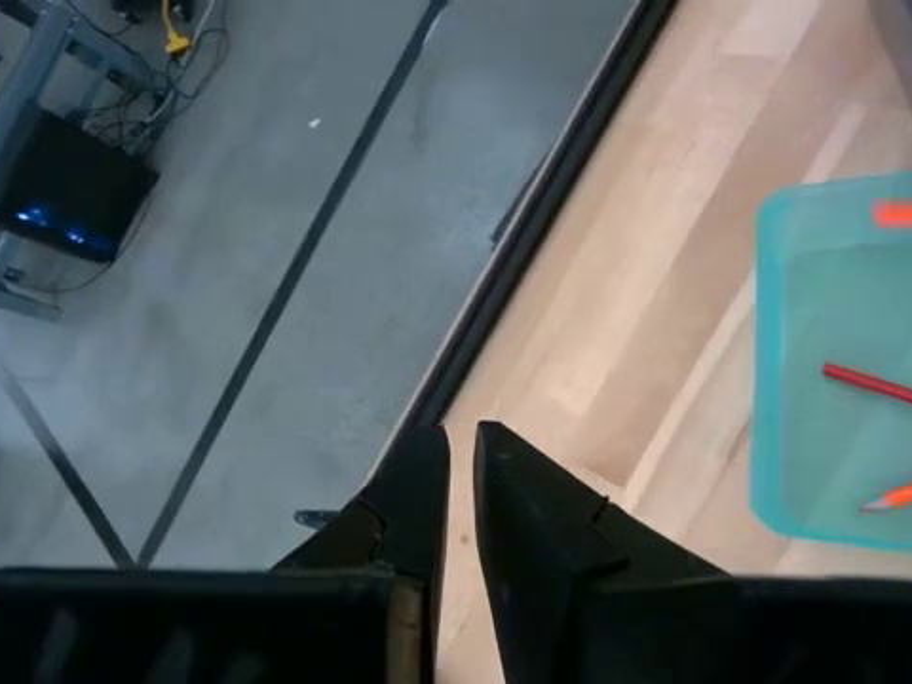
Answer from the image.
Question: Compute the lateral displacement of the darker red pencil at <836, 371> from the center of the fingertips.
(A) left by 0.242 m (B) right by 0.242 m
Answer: (B)

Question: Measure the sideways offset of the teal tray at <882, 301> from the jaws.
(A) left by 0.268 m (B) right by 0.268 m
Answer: (B)

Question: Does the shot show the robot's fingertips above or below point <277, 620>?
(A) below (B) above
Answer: (B)

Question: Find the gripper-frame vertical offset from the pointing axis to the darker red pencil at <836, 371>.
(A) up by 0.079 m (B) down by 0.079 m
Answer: (B)

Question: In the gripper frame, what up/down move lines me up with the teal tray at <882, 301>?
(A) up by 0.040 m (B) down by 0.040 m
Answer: (B)

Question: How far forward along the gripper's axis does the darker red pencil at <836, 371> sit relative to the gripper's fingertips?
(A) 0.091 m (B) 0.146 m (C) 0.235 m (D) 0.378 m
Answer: (C)

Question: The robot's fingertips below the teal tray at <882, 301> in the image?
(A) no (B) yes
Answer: (B)

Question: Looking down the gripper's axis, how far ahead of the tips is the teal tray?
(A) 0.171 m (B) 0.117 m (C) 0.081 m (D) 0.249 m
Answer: (D)

